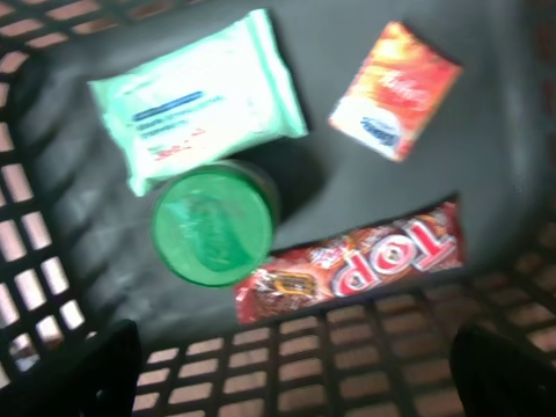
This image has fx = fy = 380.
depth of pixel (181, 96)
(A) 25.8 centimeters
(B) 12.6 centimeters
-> (A) 25.8 centimeters
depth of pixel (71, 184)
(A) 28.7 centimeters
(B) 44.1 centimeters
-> (A) 28.7 centimeters
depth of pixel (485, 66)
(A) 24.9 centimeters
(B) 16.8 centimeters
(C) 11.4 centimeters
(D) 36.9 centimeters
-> (A) 24.9 centimeters
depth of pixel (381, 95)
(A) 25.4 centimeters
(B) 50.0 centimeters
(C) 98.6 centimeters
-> (A) 25.4 centimeters
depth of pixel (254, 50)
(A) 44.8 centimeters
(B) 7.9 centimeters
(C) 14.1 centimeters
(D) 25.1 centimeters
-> (D) 25.1 centimeters
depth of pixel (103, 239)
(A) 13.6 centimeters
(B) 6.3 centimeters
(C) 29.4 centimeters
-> (C) 29.4 centimeters
